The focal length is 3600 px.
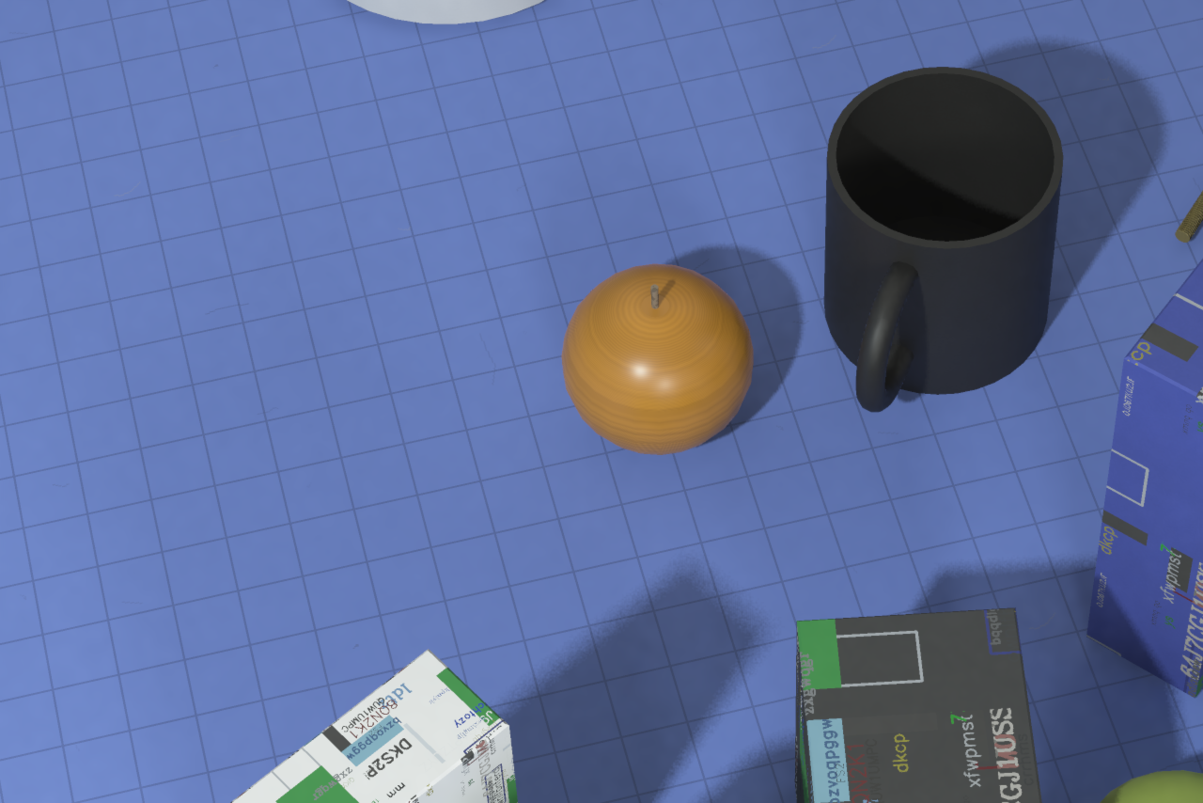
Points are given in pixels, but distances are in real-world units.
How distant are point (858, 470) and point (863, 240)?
0.277 feet

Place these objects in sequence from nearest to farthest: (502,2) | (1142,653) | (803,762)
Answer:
(803,762), (1142,653), (502,2)

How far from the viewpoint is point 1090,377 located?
1252 mm

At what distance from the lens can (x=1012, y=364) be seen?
4.103ft

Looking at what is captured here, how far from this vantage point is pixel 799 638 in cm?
107.9

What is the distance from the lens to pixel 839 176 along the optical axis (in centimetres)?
123.4

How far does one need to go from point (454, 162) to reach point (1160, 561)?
0.328 m

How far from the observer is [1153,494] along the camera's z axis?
110.5 cm

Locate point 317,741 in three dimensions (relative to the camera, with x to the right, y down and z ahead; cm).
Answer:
(-7.9, 9.4, 99.4)

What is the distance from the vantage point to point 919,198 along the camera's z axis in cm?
128.3

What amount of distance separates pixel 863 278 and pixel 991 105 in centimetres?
7.7

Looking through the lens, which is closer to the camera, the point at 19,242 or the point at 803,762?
the point at 803,762

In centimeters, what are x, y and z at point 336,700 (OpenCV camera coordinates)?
(-8.7, 9.9, 118.7)

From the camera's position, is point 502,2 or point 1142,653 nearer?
point 1142,653

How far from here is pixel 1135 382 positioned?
106.8 centimetres

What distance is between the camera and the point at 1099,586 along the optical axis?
1.162m

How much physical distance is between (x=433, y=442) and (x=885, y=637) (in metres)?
0.229

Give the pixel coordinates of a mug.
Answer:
(943, 188)
